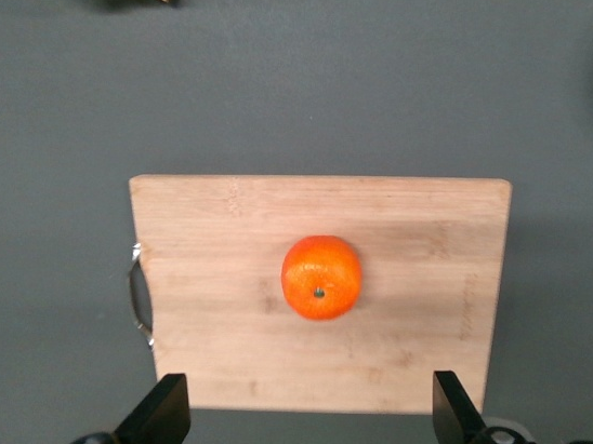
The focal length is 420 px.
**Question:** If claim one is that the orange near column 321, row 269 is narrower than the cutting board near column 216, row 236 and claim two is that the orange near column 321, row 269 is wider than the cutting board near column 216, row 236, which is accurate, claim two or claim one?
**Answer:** claim one

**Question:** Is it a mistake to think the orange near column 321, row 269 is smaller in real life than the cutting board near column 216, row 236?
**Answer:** no

